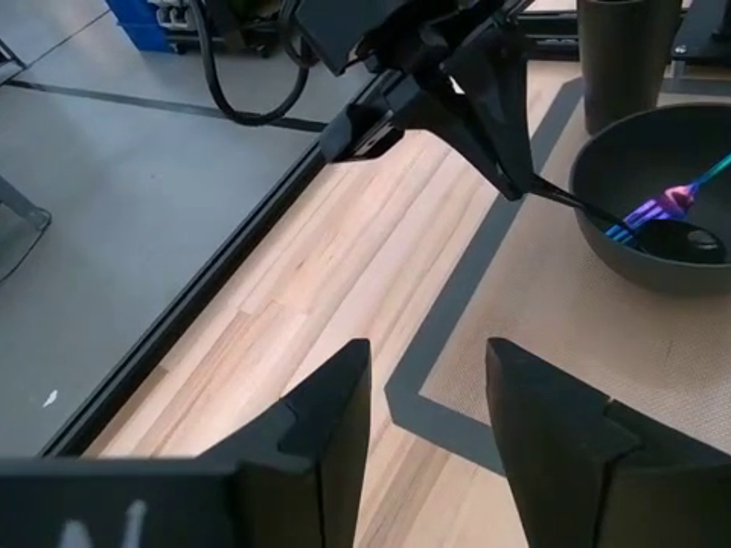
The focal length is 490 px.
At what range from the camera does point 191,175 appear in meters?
2.355

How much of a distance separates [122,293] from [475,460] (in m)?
1.915

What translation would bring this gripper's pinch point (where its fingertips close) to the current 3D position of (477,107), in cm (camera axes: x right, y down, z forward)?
(4.2, -10.5, 14.0)

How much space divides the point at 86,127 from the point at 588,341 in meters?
3.438

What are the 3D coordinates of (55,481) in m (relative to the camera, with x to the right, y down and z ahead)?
(-0.022, 0.015, 0.036)

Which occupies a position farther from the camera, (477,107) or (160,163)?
(160,163)

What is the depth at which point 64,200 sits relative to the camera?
100.53 inches

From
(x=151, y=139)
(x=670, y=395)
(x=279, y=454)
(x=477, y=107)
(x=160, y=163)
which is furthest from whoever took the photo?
(x=151, y=139)

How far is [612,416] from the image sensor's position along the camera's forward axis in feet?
0.219

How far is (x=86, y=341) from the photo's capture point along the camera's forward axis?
182.2cm

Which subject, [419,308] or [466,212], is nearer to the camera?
[419,308]

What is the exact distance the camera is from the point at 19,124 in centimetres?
342.9

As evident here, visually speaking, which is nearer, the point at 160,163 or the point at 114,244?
the point at 114,244

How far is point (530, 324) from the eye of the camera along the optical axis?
354 millimetres

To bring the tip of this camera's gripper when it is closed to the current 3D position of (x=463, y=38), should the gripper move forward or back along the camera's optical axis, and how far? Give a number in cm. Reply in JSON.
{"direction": "forward", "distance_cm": 13.5}

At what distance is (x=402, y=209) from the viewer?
47.4 centimetres

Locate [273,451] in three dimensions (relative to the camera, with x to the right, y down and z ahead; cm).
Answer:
(-1.1, 2.2, 6.1)

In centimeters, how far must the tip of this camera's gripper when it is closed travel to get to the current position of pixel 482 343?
26.0

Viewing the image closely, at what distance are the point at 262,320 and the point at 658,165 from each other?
344mm

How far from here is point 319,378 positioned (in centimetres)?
8.5

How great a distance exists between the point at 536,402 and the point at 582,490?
0.015m

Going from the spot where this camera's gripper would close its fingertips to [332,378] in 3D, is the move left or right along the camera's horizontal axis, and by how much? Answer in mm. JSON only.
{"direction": "left", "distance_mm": 20}

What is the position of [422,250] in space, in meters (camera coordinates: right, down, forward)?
(0.050, -0.021, 0.432)

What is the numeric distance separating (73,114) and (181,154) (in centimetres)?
128.7

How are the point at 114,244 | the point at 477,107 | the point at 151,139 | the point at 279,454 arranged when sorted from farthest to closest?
the point at 151,139
the point at 114,244
the point at 477,107
the point at 279,454

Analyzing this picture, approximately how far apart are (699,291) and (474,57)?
194mm

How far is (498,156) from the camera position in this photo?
0.835 feet
